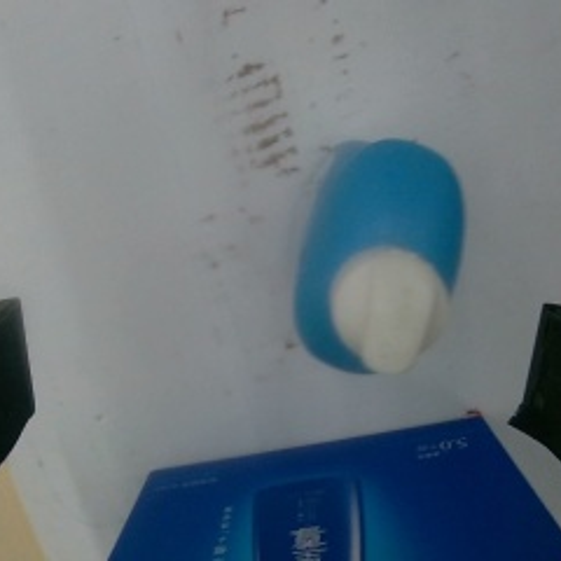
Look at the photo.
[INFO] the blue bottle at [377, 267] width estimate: 4.9 cm
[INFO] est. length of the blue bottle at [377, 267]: 8.0 cm
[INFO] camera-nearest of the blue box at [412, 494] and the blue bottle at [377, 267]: the blue bottle
